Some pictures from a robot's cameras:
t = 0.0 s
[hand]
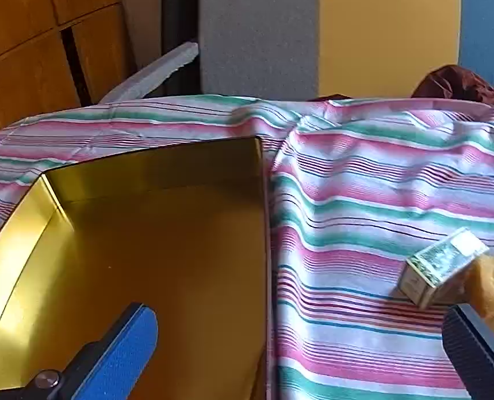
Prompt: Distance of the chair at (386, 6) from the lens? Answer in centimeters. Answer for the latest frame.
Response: 76.1 centimetres

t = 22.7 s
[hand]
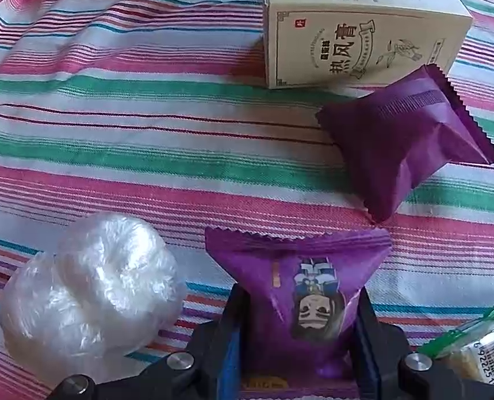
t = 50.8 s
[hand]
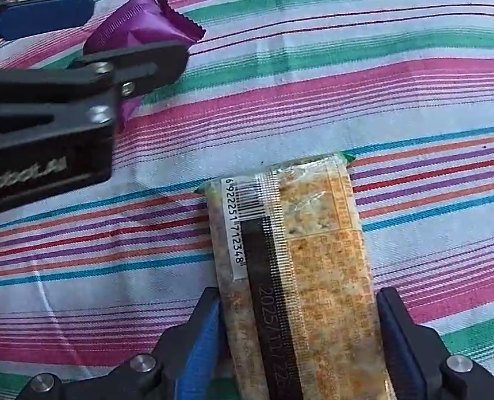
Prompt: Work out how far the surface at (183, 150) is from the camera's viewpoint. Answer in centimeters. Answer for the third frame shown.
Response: 15.2 centimetres

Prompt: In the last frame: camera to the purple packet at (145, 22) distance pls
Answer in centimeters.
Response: 14.2 centimetres

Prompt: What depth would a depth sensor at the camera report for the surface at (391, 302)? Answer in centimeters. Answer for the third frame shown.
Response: 9.8 centimetres

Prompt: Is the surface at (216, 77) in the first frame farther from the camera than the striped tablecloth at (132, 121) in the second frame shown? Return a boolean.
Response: true

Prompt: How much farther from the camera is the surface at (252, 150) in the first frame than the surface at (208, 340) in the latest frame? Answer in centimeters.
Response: 25.7 centimetres

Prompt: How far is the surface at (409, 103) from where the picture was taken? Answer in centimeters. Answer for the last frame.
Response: 13.8 centimetres

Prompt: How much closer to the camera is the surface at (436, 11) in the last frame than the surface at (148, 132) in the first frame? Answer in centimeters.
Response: 37.0 centimetres

